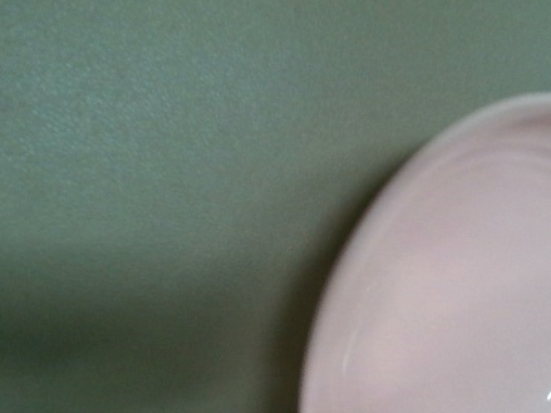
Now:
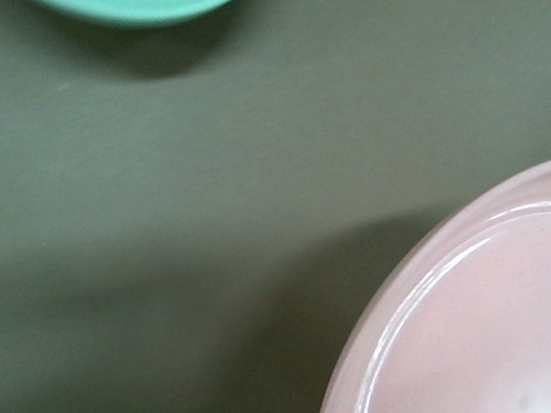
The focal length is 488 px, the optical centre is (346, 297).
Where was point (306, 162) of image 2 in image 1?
out of view
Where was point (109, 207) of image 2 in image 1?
out of view
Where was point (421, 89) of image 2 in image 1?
out of view
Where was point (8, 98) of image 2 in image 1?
out of view
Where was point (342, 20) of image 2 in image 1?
out of view
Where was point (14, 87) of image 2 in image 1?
out of view
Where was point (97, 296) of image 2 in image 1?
out of view
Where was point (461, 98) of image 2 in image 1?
out of view
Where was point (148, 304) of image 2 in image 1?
out of view
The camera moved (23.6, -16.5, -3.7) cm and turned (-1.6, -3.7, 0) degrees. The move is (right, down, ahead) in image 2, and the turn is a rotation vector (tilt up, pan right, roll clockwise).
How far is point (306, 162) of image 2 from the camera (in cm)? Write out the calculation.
In image 1: out of view, so can't triangulate
Depth ≈ 24.7 cm
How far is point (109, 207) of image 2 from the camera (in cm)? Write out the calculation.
In image 1: out of view, so can't triangulate
Depth ≈ 21.5 cm
